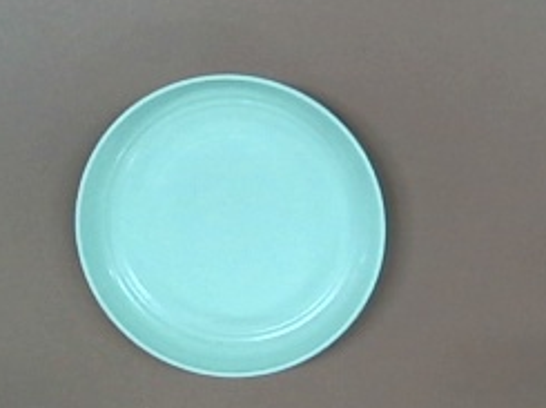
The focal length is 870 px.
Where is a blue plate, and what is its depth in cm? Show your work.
Position in the image: (230, 219)
Opposite edges: (76, 226), (384, 226)
Apparent span = 384 - 76 = 308 px
Actual span ~ 19.9 cm
Depth = focal length * actual span / apparent span = 870 * 19.9 / 308 = 56.2 cm
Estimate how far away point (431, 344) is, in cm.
59.4
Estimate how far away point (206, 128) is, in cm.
56.0
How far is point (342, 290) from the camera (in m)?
0.575
